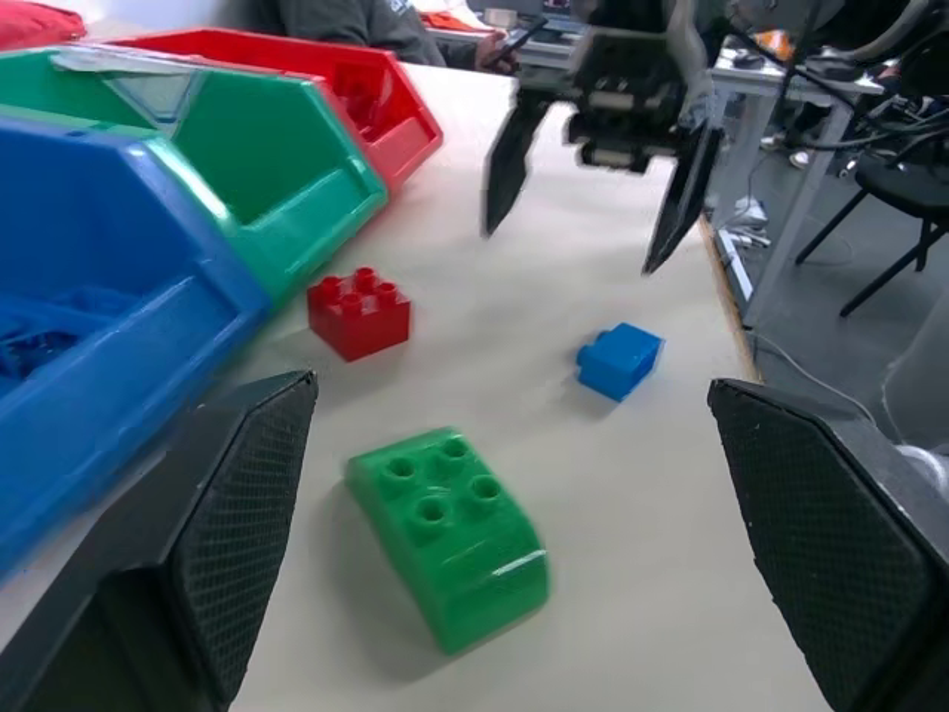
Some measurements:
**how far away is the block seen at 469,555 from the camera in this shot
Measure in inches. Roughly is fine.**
5 inches.

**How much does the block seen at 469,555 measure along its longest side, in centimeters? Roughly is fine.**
6 centimeters.

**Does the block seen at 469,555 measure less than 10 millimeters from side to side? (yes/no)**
No.

